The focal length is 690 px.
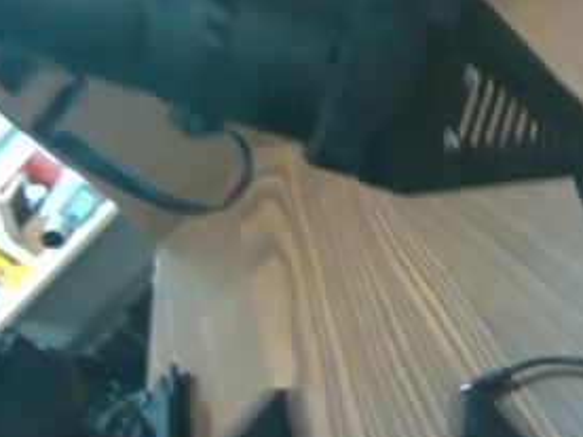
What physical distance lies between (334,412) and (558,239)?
0.563ft

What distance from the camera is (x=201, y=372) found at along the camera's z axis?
23.97 inches

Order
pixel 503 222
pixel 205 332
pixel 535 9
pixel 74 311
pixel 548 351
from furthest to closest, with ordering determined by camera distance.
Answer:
pixel 74 311 → pixel 205 332 → pixel 535 9 → pixel 503 222 → pixel 548 351

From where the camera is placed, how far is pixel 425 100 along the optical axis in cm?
19.4

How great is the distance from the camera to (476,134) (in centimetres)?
21.0

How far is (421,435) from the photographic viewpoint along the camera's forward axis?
1.173 feet

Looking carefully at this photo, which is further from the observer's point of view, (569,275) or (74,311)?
(74,311)

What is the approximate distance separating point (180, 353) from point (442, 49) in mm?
533

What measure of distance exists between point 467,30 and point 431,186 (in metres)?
0.05

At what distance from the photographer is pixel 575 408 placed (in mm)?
294

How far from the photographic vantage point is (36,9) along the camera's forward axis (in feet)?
0.63

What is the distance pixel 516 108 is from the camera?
0.678 ft

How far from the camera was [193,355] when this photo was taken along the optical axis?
0.64 metres

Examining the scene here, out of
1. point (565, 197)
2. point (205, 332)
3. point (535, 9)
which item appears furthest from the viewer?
point (205, 332)

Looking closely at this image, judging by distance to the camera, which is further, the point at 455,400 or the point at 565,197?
the point at 565,197

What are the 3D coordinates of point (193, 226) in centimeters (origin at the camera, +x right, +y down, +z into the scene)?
(-12.3, 1.0, 91.4)

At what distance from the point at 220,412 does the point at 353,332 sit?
0.443ft

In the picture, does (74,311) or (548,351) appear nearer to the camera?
(548,351)

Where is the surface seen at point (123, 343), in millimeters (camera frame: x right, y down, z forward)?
(-537, 403, 2369)

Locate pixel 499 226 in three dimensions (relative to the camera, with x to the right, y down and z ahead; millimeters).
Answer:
(131, 6, 418)

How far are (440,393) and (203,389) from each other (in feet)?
0.88

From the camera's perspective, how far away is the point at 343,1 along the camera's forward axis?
191 millimetres
